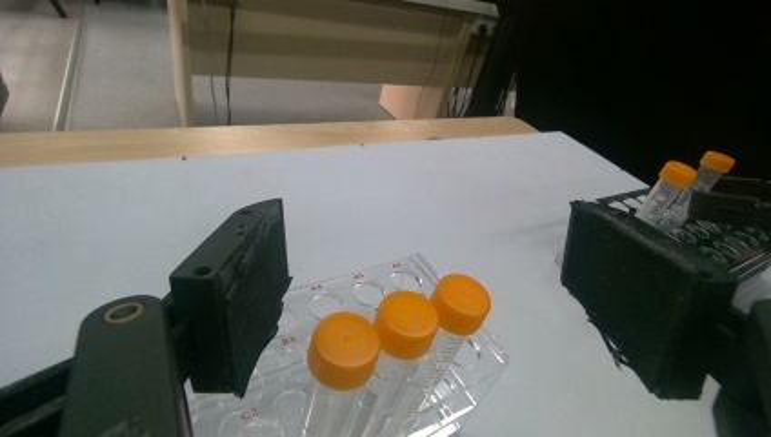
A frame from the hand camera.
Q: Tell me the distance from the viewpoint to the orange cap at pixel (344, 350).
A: 11.4 cm
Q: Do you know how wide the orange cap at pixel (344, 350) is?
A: 1.9 cm
